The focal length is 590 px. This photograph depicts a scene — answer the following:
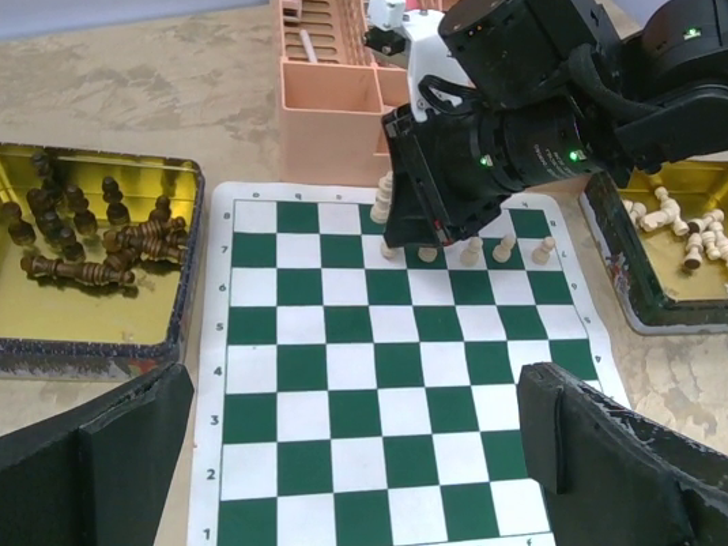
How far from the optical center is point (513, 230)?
1.805ft

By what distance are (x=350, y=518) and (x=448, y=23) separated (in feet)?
1.001

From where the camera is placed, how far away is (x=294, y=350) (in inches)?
17.56

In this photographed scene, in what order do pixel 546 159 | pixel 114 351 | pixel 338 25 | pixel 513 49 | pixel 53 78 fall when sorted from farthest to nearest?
1. pixel 338 25
2. pixel 53 78
3. pixel 114 351
4. pixel 546 159
5. pixel 513 49

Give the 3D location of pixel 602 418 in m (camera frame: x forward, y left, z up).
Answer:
(0.101, -0.042, -0.026)

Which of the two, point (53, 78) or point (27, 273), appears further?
point (53, 78)

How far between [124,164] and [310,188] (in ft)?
0.520

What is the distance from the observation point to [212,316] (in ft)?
1.486

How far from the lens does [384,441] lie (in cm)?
41.4

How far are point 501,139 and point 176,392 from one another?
264mm

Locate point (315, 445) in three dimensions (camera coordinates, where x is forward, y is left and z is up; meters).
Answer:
(0.406, 0.034, -0.120)

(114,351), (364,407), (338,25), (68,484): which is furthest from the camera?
(338,25)

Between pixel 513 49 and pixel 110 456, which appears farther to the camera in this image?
pixel 513 49

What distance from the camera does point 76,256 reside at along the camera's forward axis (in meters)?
0.462

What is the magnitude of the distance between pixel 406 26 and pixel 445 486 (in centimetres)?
30.7

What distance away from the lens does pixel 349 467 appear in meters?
0.401

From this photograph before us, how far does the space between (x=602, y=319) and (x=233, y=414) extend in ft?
1.051

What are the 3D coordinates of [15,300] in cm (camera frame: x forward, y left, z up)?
(43.9, 25.5, -2.0)

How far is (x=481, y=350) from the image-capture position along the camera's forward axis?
0.468 metres

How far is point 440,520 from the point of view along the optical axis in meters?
0.388

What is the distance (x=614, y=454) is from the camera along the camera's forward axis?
0.091 metres

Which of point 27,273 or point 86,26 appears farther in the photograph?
point 86,26

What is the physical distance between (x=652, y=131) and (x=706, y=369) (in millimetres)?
306
